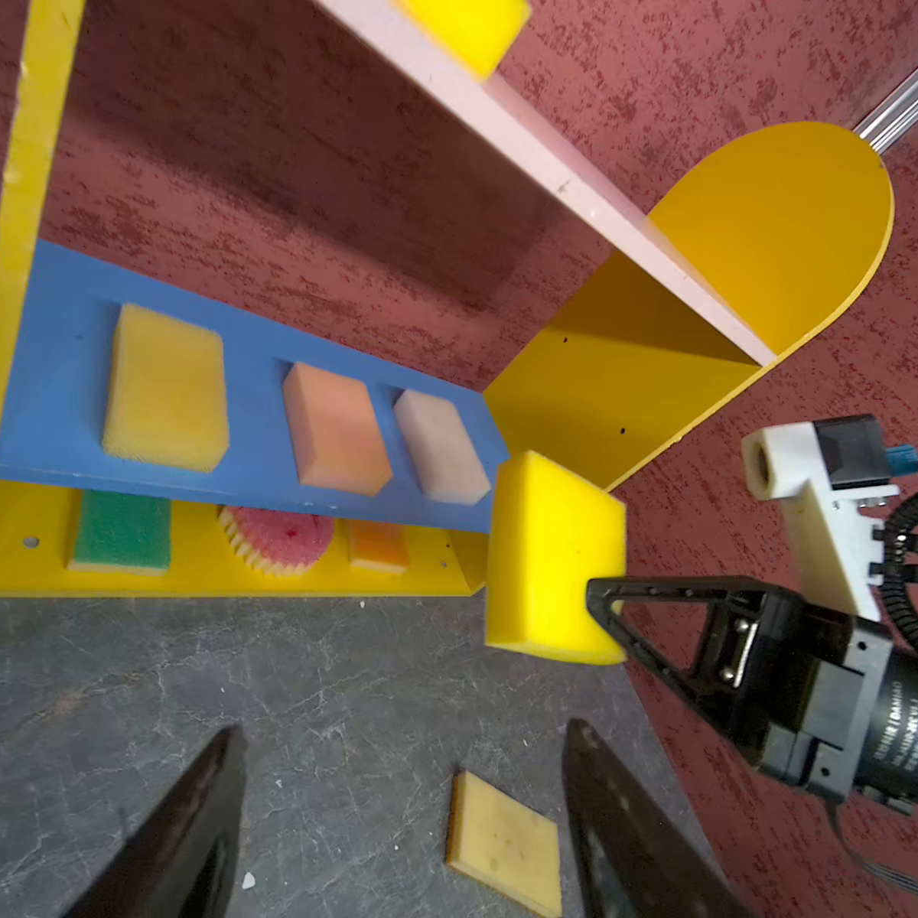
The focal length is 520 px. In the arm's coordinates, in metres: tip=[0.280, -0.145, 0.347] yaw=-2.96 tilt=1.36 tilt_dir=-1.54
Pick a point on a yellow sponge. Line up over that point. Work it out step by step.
Yellow sponge: at (167, 390)
Going straight down, the gripper lands: below the image
Gap right in the image ≈ -0.070 m
Gap up in the image ≈ 0.244 m
Image right, in the arm's axes = (cos(yaw), sin(yaw)) = (cos(-2.96), sin(-2.96)) = (-0.984, -0.181)
Image up, in the arm's axes = (-sin(yaw), cos(yaw)) = (0.181, -0.984)
Move = gap right · image right + gap up · image up = -0.070 · (-0.984, -0.181) + 0.244 · (0.181, -0.984) = (0.113, -0.227) m
New position = tip + move = (0.280, -0.145) + (0.113, -0.227) = (0.393, -0.372) m
Length of the move = √(0.113² + (-0.227)²) = 0.254 m
Lined up before the move (within 0.02 m)? 0.254 ≥ 0.02, so no
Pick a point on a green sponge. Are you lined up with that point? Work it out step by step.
Green sponge: at (121, 540)
Going straight down, the gripper lands: below the image
Gap right in the image ≈ -0.056 m
Gap up in the image ≈ 0.228 m
Image right, in the arm's axes = (cos(yaw), sin(yaw)) = (cos(-2.96), sin(-2.96)) = (-0.984, -0.181)
Image up, in the arm's axes = (-sin(yaw), cos(yaw)) = (0.181, -0.984)
Move = gap right · image right + gap up · image up = -0.056 · (-0.984, -0.181) + 0.228 · (0.181, -0.984) = (0.096, -0.214) m
New position = tip + move = (0.280, -0.145) + (0.096, -0.214) = (0.376, -0.359) m
Length of the move = √(0.096² + (-0.214)²) = 0.235 m
Lined up (within 0.02 m)? 0.235 ≥ 0.02, so no
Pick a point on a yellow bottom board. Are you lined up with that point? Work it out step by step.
Yellow bottom board: at (29, 518)
Going straight down, the gripper lands: below the image
Gap right in the image ≈ -0.120 m
Gap up in the image ≈ 0.232 m
Image right, in the arm's axes = (cos(yaw), sin(yaw)) = (cos(-2.96), sin(-2.96)) = (-0.984, -0.181)
Image up, in the arm's axes = (-sin(yaw), cos(yaw)) = (0.181, -0.984)
Move = gap right · image right + gap up · image up = -0.120 · (-0.984, -0.181) + 0.232 · (0.181, -0.984) = (0.160, -0.207) m
New position = tip + move = (0.280, -0.145) + (0.160, -0.207) = (0.440, -0.352) m
Length of the move = √(0.160² + (-0.207)²) = 0.262 m
Lined up (within 0.02 m)? 0.262 ≥ 0.02, so no
